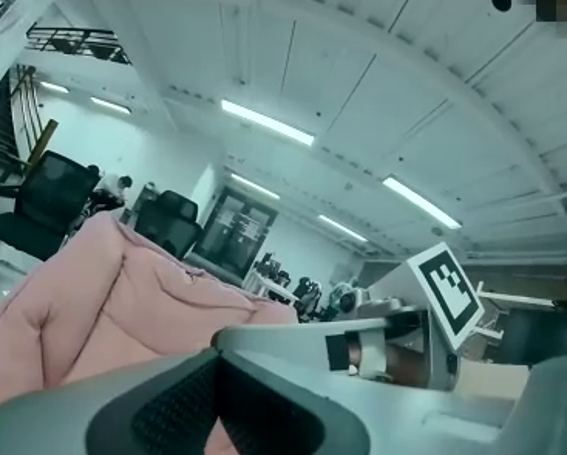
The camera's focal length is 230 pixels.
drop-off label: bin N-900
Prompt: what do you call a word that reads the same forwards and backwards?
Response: it's called a palindrome.

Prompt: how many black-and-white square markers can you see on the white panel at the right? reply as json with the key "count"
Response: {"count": 1}

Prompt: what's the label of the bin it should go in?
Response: bin N-900

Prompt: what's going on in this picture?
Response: it's a tilted, wide-angle view of an office or workshop-like room, with a gripper at the bottom, something pink and padded in front of it, and office chairs and people in the background.

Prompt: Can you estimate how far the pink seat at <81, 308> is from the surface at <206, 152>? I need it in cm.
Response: 451 cm.

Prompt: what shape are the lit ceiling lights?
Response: they're long, thin rectangles.

